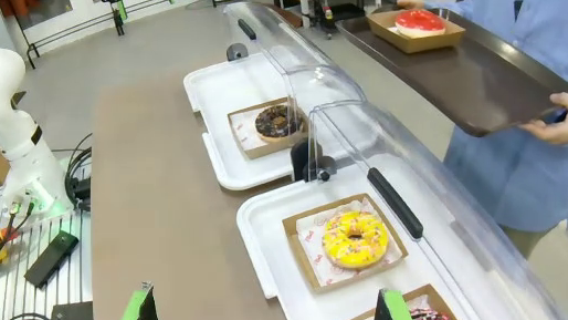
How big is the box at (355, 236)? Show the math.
True size: about 14.6 cm
Edges: (295, 259), (390, 224)
Size in the image = sqrt((390 - 295)^2 + (259 - 224)^2) = 101 px
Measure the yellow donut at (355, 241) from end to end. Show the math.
True size: about 9.3 cm
Edges: (323, 240), (388, 240)
Size in the image = 388 - 323 = 65 px
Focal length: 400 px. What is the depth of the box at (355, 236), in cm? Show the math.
Depth = focal length * true size / size in the image = 400 * 14.6 / 101 = 57.8 cm
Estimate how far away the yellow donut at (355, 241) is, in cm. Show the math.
Depth = focal length * true size / size in the image = 400 * 9.3 / 65 = 57.2 cm
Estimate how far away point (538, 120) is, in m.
0.434
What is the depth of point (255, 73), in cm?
96.7
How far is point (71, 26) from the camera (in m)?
3.759
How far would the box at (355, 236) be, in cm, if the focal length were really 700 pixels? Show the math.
Depth = focal length * true size / size in the image = 700 * 14.6 / 101 = 101.2 cm
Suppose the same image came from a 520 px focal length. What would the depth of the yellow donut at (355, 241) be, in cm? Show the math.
Depth = focal length * true size / size in the image = 520 * 9.3 / 65 = 74.4 cm
